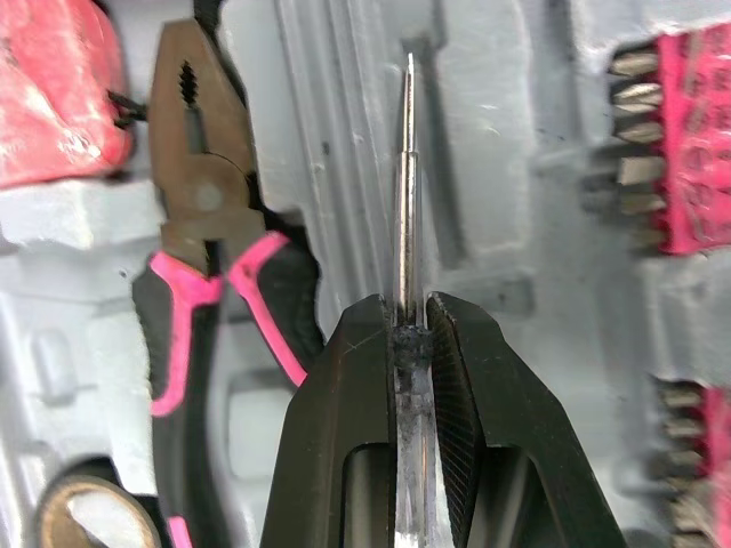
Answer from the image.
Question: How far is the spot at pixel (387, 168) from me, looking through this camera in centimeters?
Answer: 10.7

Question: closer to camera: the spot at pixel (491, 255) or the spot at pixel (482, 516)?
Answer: spot at pixel (482, 516)

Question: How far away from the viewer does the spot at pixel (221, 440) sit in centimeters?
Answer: 12.8

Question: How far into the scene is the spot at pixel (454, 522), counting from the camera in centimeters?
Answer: 7.4

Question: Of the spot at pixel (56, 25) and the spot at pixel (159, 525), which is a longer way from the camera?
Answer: spot at pixel (159, 525)

